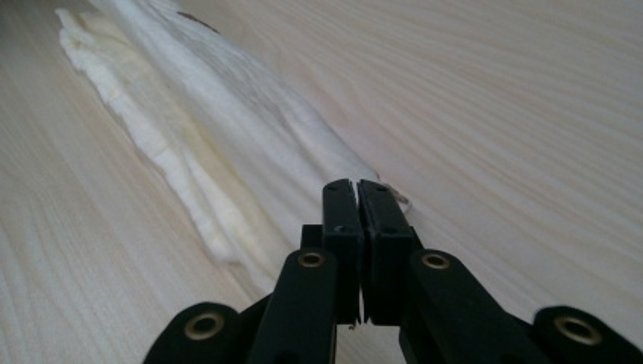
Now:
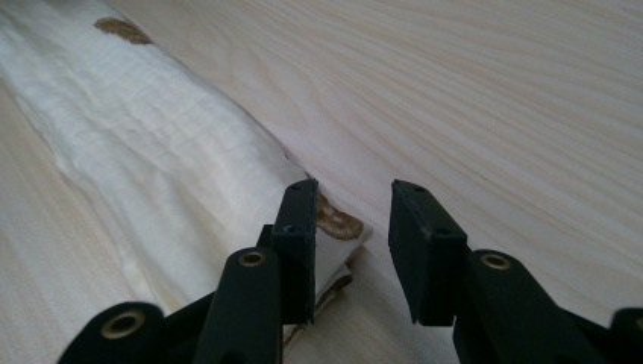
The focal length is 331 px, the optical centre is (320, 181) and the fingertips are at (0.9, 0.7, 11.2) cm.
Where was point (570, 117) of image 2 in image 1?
[576, 126]
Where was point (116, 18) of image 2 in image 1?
[190, 14]
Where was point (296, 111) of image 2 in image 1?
[339, 109]
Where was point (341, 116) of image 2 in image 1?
[378, 115]
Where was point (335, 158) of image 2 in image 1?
[374, 150]
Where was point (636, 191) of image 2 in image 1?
[632, 189]
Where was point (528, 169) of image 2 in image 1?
[539, 166]
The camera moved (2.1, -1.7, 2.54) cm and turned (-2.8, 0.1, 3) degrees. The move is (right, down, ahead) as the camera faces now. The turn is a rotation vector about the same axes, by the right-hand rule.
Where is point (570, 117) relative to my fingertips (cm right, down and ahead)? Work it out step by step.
Match in image 1: (576, 126)
Lens distortion: small
Without the rotation = (576, 126) rotated by (2.8, -0.1, -3) degrees = (574, 96)
Disparity in y = 96 - 117 = -21 px
Pixels from centre = 96 - 181 = -85 px
Depth = (focal length × move down - pixels from centre × move ahead) / disparity = (331 × (-1.7) - (-85) × 2.54) / (-21) = (-562.7 - (-215.9)) / (-21) = -346.8 / (-21) = 16.5 cm
Right of the camera = (x - centre x) × depth / focal length = (570 - 320) × 16.5 / 331 = 12.5 cm
Down from the camera = (y - centre y) × depth / focal length = (117 - 181) × 16.5 / 331 = -3.2 cm
Offset = (right, down, depth) - fingertips = (12.5, -3.2, 16.5) - (0.9, 0.7, 11.2) = (11.6, -3.9, 5.3) cm
If I closed now, would that point be between the fingertips? no
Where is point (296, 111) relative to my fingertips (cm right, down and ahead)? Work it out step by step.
Match in image 1: (339, 109)
Lens distortion: small
Without the rotation = (339, 109) rotated by (2.8, -0.1, -3) degrees = (334, 91)
Disparity in x = 334 - 296 = 38 px
Pixels from centre = 334 - 320 = 14 px
Depth = (focal length × move right - pixels from centre × move ahead) / disparity = (331 × 2.1 - 14 × 2.54) / 38 = (695.1 - 35.56) / 38 = 659.54 / 38 = 17.4 cm
Right of the camera = (x - centre x) × depth / focal length = (296 - 320) × 17.4 / 331 = -1.3 cm
Down from the camera = (y - centre y) × depth / focal length = (111 - 181) × 17.4 / 331 = -3.7 cm
Offset = (right, down, depth) - fingertips = (-1.3, -3.7, 17.4) - (0.9, 0.7, 11.2) = (-2.2, -4.4, 6.2) cm
If I closed now, would that point be between the fingertips? no
